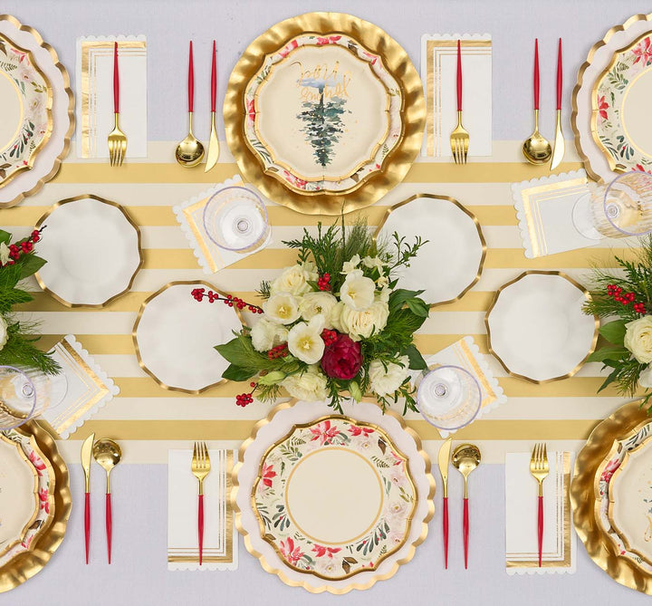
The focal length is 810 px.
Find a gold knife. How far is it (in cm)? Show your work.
Pixel: (559, 132)
Opposite edges: (553, 169), (560, 38)
Span in the image = sqrt((560 - 553)^2 + (169 - 38)^2) = 131 px
Physical span ≈ 21.9 cm
Depth = focal length * physical span / span in the image = 810 * 21.9 / 131 = 135.4 cm
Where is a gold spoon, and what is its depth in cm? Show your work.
Pixel: (190, 142)
Opposite edges: (189, 168), (191, 41)
Span in the image = sqrt((191 - 189)^2 + (168 - 41)^2) = 127 px
Physical span ≈ 21.0 cm
Depth = focal length * physical span / span in the image = 810 * 21.0 / 127 = 133.9 cm
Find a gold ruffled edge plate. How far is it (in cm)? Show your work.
Pixel: (392, 65)
Opposite edges: (244, 52), (407, 170)
Span in the image = sqrt((407 - 244)^2 + (170 - 52)^2) = 201 px
Physical span ≈ 33.4 cm
Depth = focal length * physical span / span in the image = 810 * 33.4 / 201 = 134.6 cm
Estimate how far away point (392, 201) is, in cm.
136.6
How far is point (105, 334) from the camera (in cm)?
137.2
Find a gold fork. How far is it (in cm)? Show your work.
Pixel: (200, 476)
Opposite edges: (200, 442), (200, 565)
Span in the image = 565 - 442 = 123 px
Physical span ≈ 20.7 cm
Depth = focal length * physical span / span in the image = 810 * 20.7 / 123 = 136.3 cm
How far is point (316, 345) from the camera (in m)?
1.15
